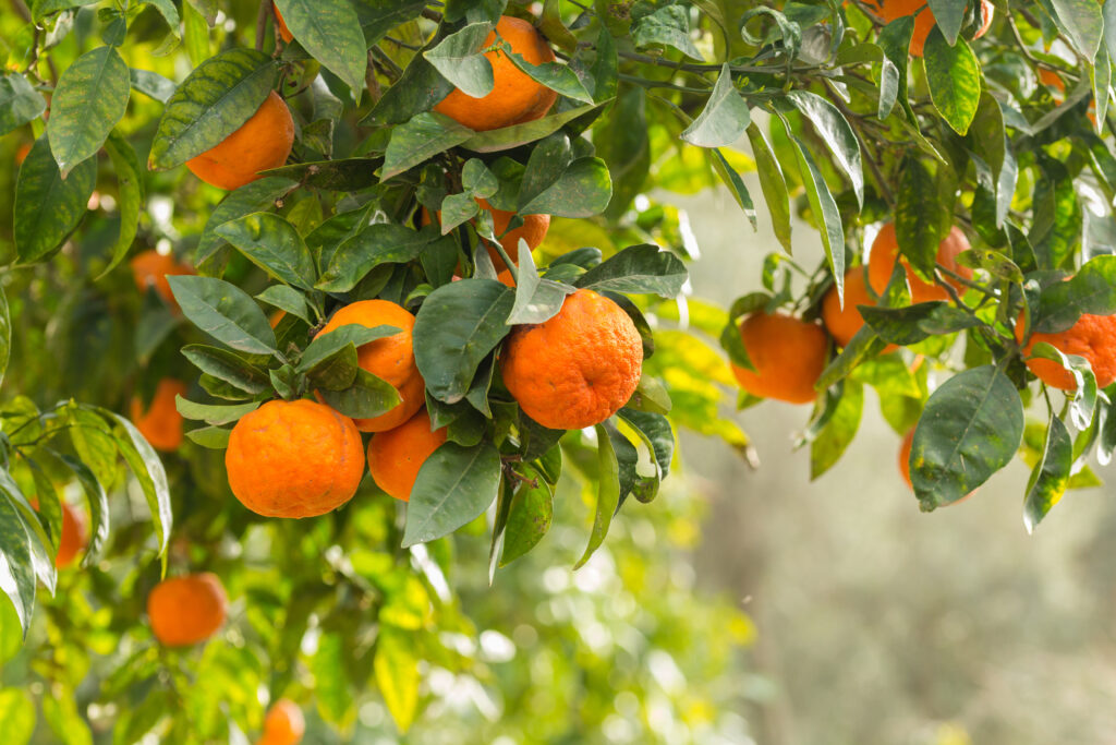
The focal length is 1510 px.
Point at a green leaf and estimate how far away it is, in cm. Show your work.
Position in the image: (125, 194)
Opposite edges: (113, 268), (123, 136)
Span in the image = sqrt((123 - 113)^2 + (268 - 136)^2) = 132 px
Physical span: about 8.0 cm
Depth = focal length * physical span / span in the image = 1510 * 8.0 / 132 = 91.5 cm
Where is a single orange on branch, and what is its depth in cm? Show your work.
Position in the image: (573, 363)
Opposite edges: (516, 400), (634, 324)
Span in the image = sqrt((634 - 516)^2 + (400 - 324)^2) = 140 px
Physical span: about 6.6 cm
Depth = focal length * physical span / span in the image = 1510 * 6.6 / 140 = 71.2 cm
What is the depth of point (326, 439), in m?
0.707
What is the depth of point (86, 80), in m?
0.771
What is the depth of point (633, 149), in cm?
105.0
